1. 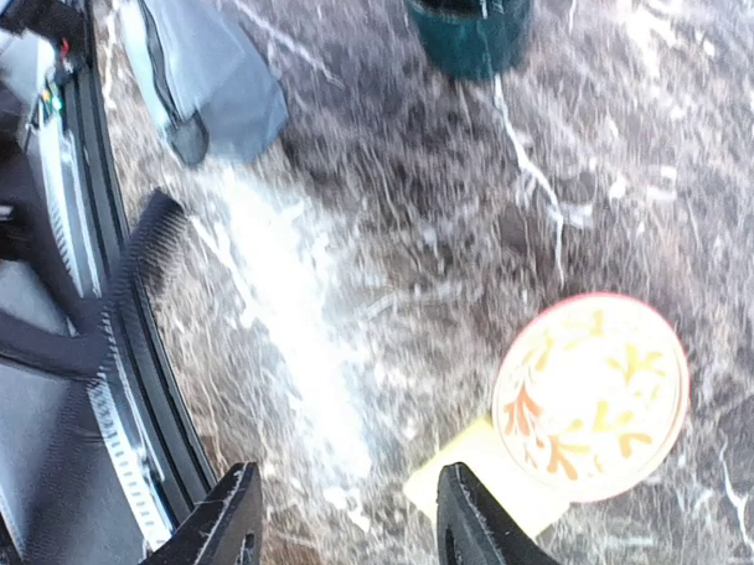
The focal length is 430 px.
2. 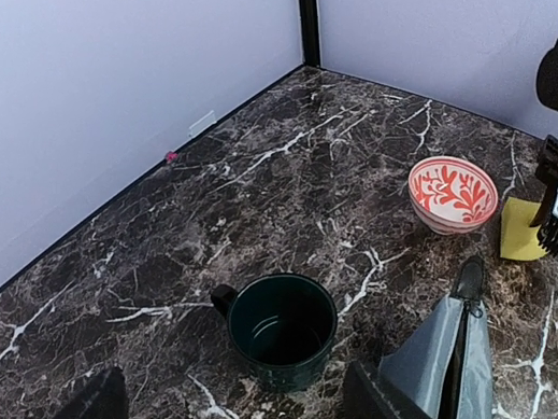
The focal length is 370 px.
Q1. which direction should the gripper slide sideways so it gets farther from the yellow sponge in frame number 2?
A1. left

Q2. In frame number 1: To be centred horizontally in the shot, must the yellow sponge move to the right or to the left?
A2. left

